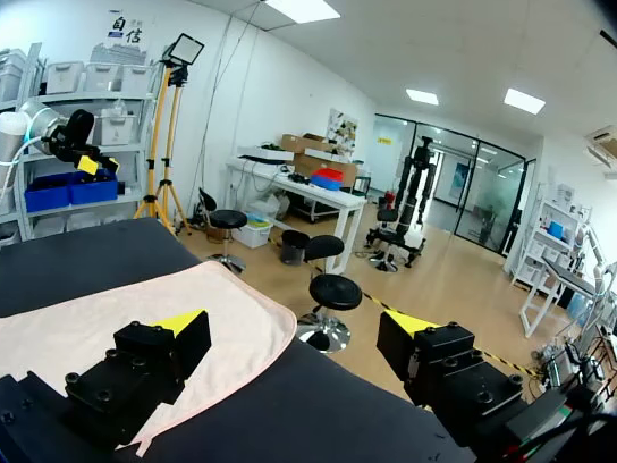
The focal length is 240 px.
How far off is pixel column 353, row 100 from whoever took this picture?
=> 404.9 centimeters.
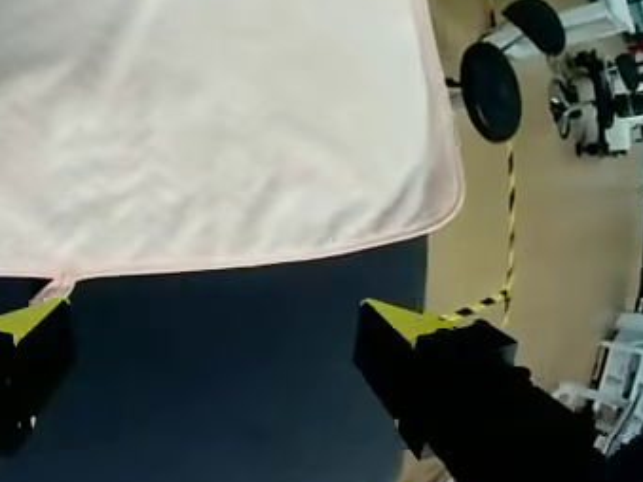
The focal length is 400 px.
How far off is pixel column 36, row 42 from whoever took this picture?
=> 19.9 centimeters.
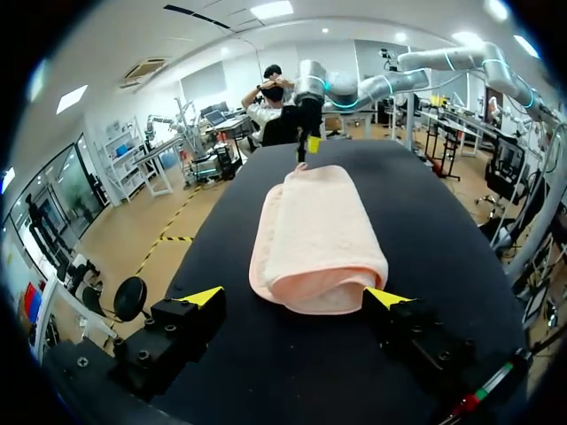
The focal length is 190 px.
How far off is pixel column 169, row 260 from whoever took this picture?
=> 138.5 centimeters.
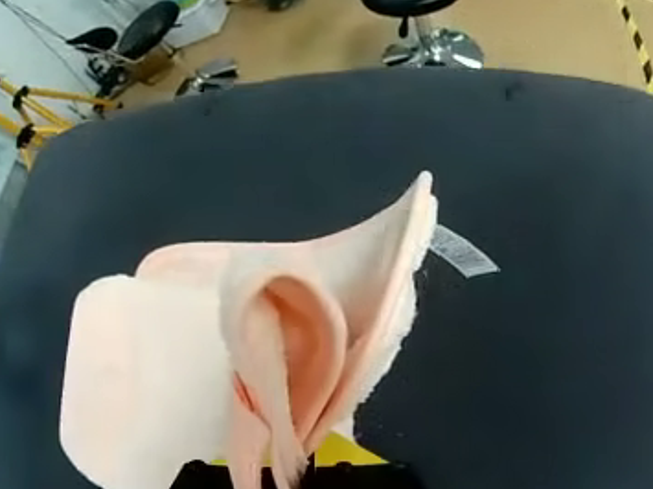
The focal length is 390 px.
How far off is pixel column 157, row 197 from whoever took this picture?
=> 35.4 centimeters.
